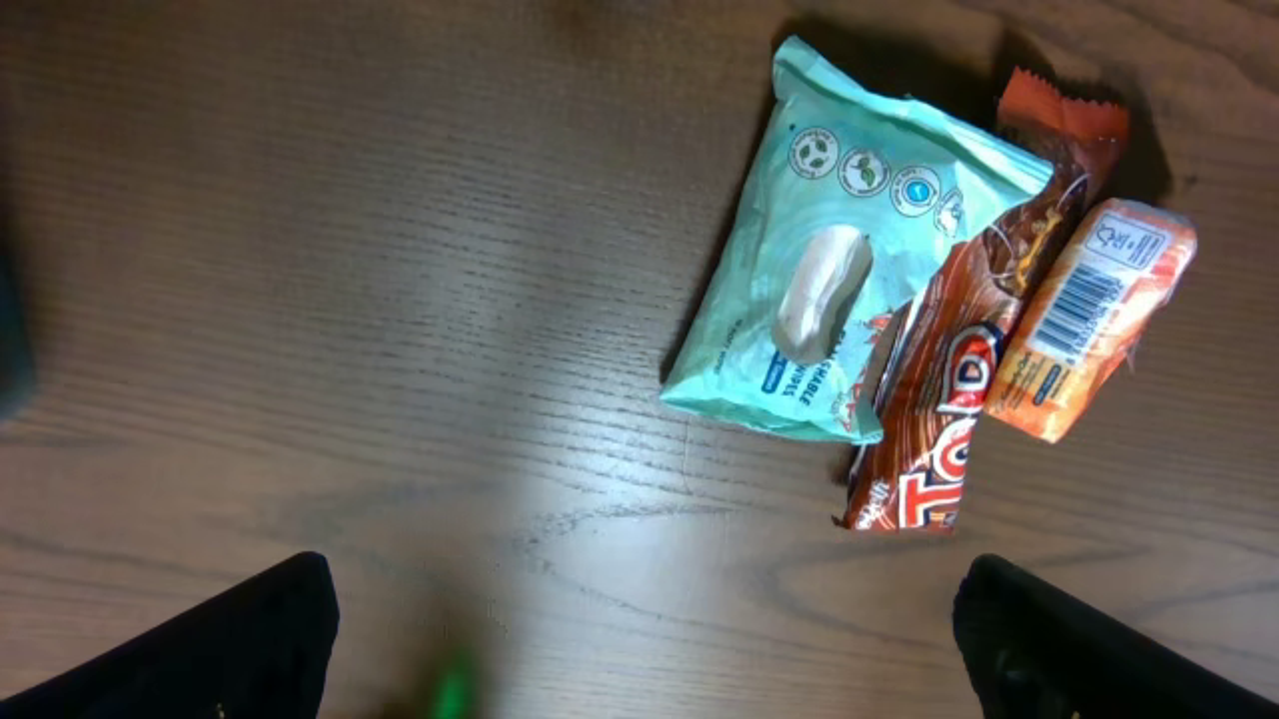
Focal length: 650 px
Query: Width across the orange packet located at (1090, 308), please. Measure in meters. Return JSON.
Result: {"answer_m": 0.035}
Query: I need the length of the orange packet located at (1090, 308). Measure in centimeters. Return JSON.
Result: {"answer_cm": 7.9}
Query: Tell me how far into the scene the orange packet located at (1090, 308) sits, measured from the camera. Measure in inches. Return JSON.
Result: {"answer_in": 8.0}
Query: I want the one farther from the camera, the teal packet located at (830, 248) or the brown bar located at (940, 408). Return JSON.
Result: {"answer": "brown bar"}
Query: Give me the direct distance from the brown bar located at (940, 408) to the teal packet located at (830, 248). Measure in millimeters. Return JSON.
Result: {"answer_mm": 76}
